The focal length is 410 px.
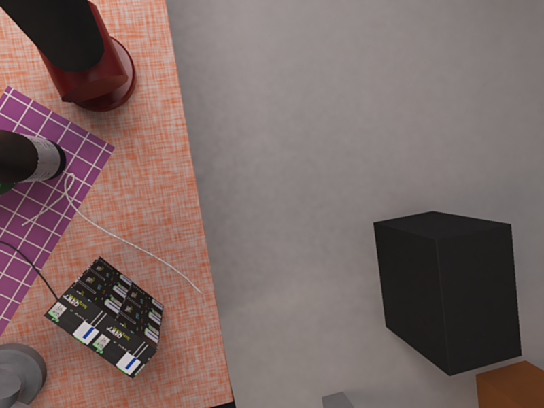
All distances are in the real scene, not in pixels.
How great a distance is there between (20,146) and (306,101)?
139.0cm

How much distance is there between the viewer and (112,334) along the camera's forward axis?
0.600 metres

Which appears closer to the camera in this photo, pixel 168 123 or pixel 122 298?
pixel 122 298

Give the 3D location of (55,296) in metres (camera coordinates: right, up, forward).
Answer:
(-0.409, -0.174, 0.772)

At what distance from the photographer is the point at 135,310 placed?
68.9 cm

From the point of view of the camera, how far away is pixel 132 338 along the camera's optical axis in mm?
607

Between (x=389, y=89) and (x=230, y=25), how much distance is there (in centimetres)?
76.9

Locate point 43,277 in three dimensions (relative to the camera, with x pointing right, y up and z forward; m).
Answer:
(-0.429, -0.137, 0.766)

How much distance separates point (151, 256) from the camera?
80.8 centimetres

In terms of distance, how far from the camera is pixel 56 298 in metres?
0.773

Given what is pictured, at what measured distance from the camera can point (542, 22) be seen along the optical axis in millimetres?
2030

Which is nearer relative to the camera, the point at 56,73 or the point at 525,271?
the point at 56,73

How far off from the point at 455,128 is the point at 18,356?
1.935 meters

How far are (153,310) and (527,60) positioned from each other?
2.159 meters

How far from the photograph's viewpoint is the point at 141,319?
0.674m

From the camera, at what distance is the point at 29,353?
750mm

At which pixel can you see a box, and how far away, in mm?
[110,317], 598 mm

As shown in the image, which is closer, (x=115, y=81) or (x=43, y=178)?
(x=115, y=81)
